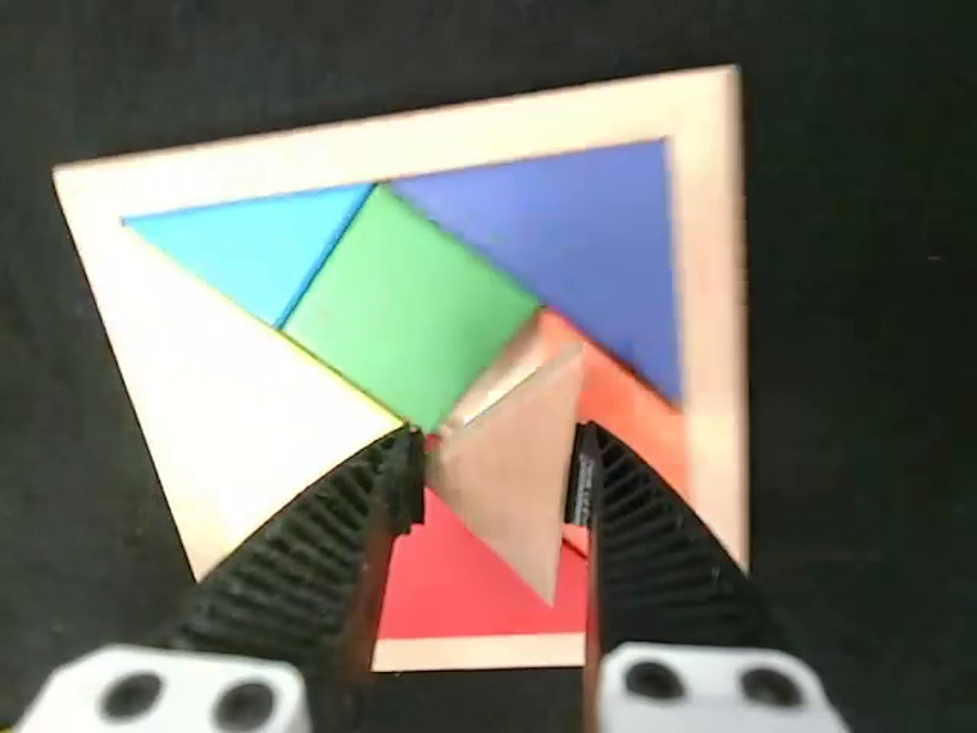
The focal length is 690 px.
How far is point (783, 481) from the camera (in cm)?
14.8
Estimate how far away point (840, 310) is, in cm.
13.3
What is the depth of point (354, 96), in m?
0.13
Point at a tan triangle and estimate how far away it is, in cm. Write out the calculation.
Pixel: (512, 497)
Edges: (430, 457), (566, 473)
Apparent span = √((566 - 430)² + (473 - 457)²) = 137 px
Actual span ≈ 2.6 cm
Distance = focal length · actual span / apparent span = 690 · 2.6 / 137 = 13.1 cm
